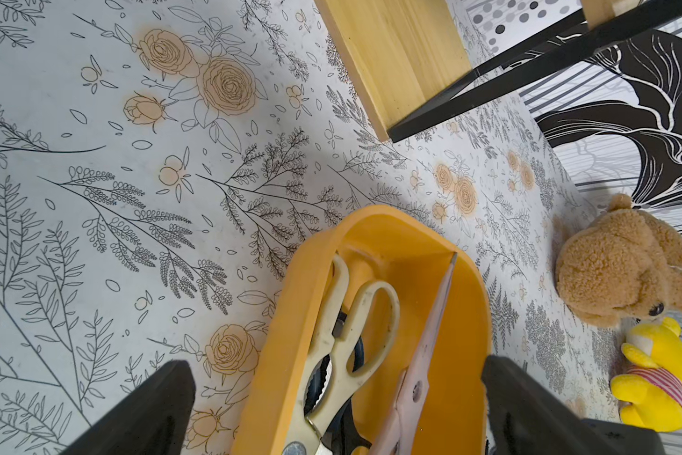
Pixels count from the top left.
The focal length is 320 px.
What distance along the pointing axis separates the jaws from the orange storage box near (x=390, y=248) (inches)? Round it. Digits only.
6
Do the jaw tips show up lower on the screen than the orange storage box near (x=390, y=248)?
Yes
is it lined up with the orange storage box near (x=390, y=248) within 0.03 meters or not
No
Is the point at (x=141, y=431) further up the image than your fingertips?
No
